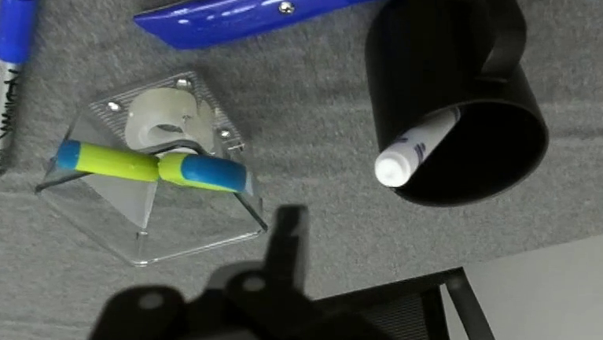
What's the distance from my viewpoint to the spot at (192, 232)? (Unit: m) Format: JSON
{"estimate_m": 0.433}
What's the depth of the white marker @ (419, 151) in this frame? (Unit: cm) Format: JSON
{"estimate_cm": 24.9}
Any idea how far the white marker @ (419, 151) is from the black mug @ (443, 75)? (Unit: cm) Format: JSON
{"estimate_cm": 4.7}
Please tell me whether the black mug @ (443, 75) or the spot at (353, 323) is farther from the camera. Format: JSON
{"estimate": "black mug @ (443, 75)"}
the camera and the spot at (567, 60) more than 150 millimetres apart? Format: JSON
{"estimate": true}
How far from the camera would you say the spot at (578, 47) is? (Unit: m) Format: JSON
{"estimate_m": 0.370}
